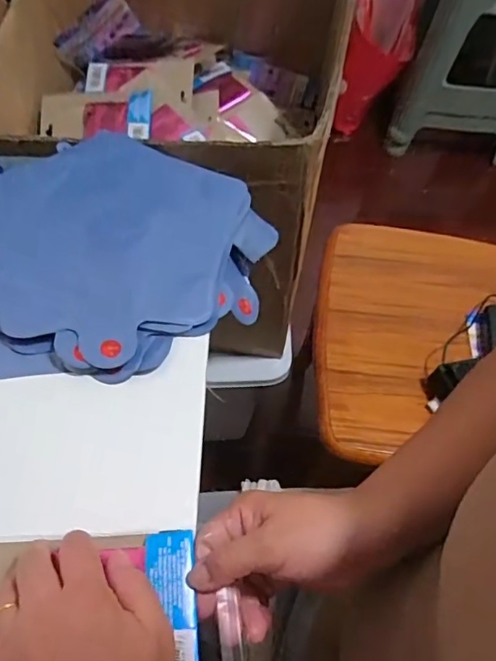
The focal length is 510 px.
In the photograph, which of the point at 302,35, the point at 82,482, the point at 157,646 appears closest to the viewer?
the point at 157,646

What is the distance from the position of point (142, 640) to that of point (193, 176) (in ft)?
1.303

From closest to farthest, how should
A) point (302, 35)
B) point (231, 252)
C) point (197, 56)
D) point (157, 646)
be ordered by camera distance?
point (157, 646) → point (231, 252) → point (197, 56) → point (302, 35)

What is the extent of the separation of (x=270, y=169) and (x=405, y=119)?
1.315 meters

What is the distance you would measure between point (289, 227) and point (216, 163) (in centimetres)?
12.6

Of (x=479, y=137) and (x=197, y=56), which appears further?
(x=479, y=137)

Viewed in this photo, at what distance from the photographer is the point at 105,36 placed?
2.791 ft

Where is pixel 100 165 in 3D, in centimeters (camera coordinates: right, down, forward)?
(-13.9, -14.2, 49.3)

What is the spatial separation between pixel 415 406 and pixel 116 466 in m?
0.484

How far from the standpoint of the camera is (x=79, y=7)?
822 mm

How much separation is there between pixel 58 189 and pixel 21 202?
3.6 centimetres

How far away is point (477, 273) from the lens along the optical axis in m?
0.928

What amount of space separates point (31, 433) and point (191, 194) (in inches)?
9.92

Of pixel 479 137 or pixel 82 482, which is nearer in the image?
pixel 82 482

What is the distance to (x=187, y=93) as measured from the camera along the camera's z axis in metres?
0.768

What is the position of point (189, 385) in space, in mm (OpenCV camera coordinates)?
(-52, 51, 436)

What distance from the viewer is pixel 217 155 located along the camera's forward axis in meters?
0.552

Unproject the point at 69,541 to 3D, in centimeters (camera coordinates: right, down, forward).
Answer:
(-10.0, 11.8, 25.6)

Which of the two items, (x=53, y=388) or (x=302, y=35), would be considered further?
(x=302, y=35)

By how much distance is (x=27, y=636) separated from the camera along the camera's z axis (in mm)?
201

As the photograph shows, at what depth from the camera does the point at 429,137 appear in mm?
1785

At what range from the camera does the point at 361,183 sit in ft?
6.100

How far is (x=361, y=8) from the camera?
1.531 meters
